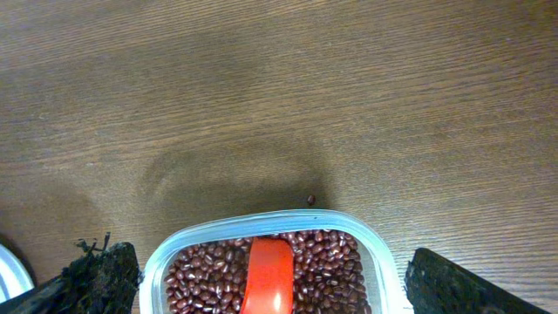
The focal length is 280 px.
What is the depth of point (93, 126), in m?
0.265
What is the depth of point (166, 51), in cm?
26.3
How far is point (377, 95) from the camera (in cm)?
24.2
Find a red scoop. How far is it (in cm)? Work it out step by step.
Position in the image: (268, 279)
Opposite edges: (248, 275), (293, 276)
Size in the image = √((293 - 248)² + (276 - 275)²) = 45 px
Real size ≈ 3.0 cm
Distance from the camera = focal length · real size / size in the image = 280 · 3.0 / 45 = 18.7 cm
